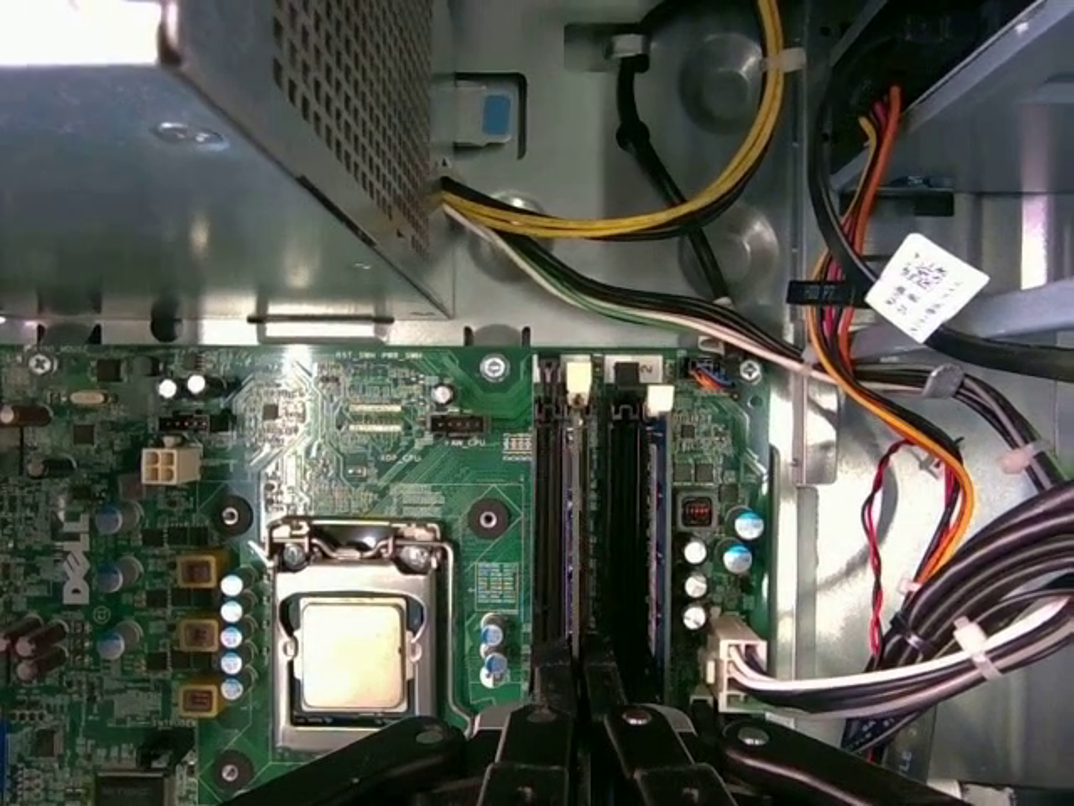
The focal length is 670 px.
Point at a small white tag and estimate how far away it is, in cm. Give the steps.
Pixel: (923, 286)
Edge pixels: (888, 266), (956, 311)
Size in pixels = √((956 - 888)² + (311 - 266)²) = 82 px
Physical size ≈ 1.3 cm
Distance = focal length × physical size / size in pixels = 670 × 1.3 / 82 = 10.6 cm
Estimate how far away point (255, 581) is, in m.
0.190
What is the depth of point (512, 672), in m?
0.190
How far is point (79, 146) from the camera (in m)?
0.066
